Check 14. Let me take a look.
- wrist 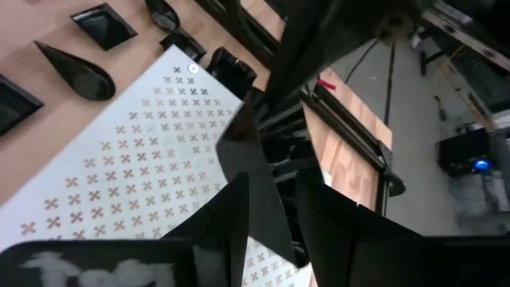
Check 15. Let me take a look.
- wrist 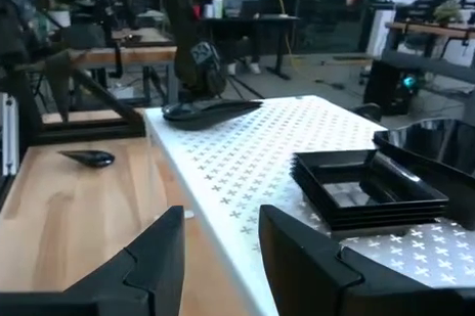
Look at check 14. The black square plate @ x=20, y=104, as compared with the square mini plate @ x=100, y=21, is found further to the left in the image.
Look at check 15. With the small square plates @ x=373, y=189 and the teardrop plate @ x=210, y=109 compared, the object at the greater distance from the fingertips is the teardrop plate.
